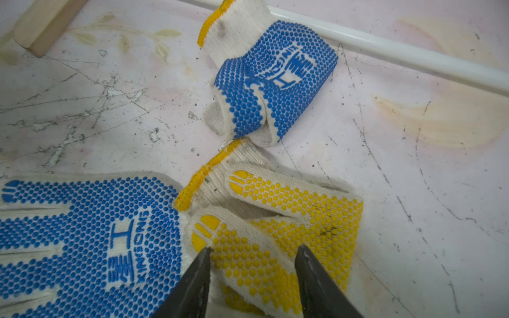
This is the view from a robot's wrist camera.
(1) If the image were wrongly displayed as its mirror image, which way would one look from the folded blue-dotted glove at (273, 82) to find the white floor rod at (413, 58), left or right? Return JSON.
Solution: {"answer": "left"}
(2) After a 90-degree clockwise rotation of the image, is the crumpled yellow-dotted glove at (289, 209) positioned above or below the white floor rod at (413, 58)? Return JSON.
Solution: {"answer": "above"}
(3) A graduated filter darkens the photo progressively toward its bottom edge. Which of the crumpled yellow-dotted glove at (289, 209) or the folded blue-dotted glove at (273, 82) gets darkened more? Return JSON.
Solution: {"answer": "the crumpled yellow-dotted glove"}
